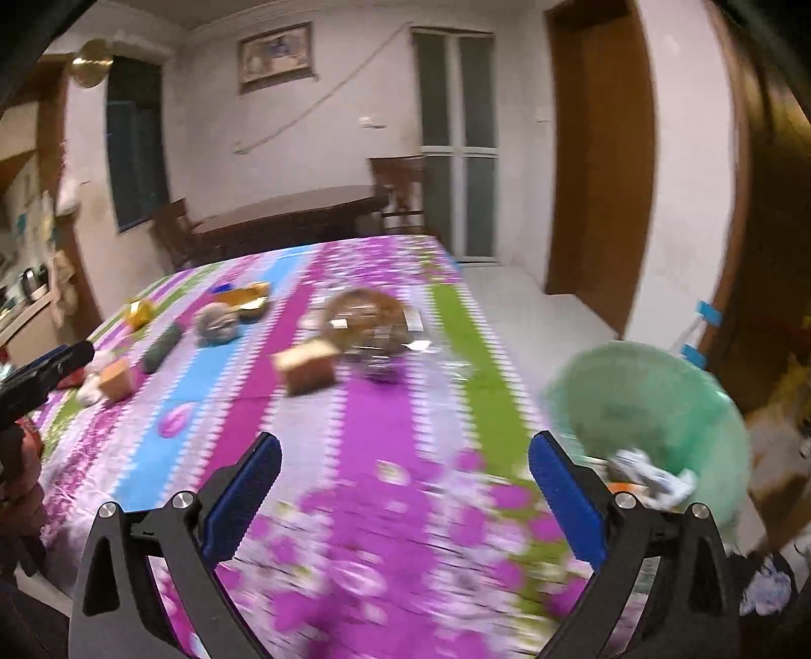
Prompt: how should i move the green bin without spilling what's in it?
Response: hold it by the rim on both sides and keep it upright as you move it.

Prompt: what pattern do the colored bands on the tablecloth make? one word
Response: stripes

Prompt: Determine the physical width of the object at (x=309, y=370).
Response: 5.6 cm

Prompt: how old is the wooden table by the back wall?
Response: can't tell from a photo

